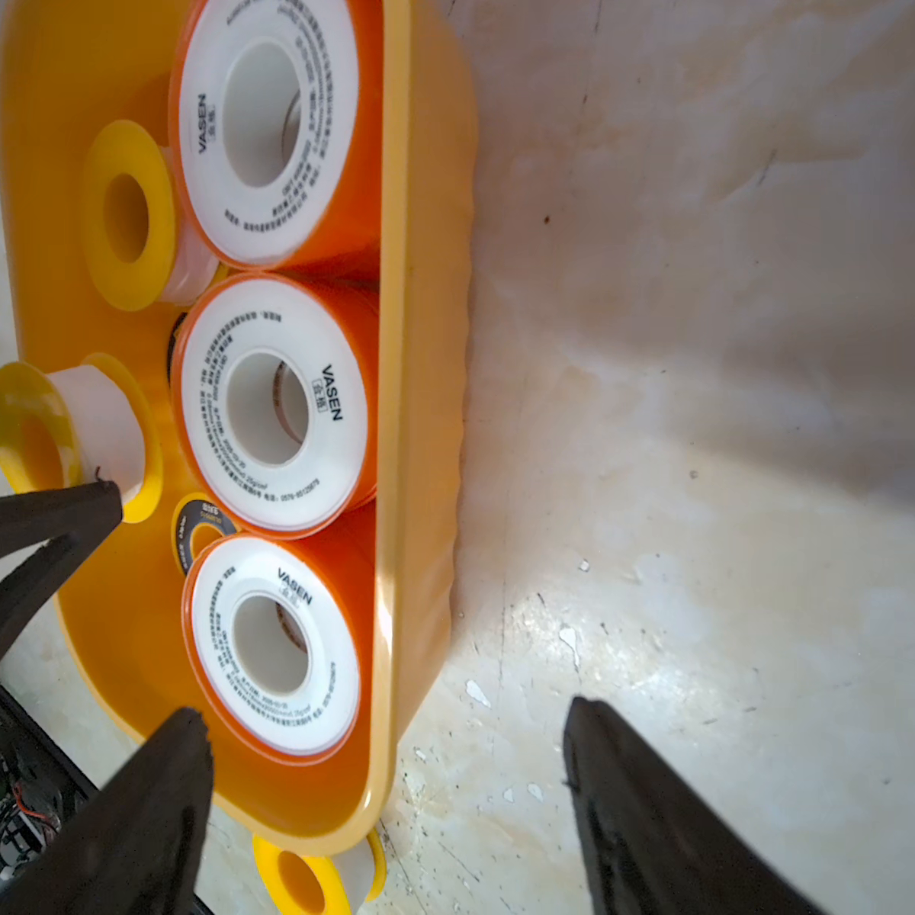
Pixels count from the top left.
Prompt: Estimate how far the yellow roll located at (149, 258) sits to the left or right of the gripper tips. (Unit: centimetres) Round it. Return JSON. Count right as positive.
Response: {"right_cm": -8}

Prompt: Which side would I find the shallow yellow-orange plastic storage box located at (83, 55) on relative to my fingers, left or right? Return JSON.
Response: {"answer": "left"}

Prompt: What's the depth of the yellow roll located at (149, 258) in this frame, in centimetres? Round it. Return JSON.
Response: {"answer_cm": 18}

Prompt: How far away along the pointing direction is the shallow yellow-orange plastic storage box from the gripper fingertips, in centimetres? Round it. Return JSON.
Response: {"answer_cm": 15}

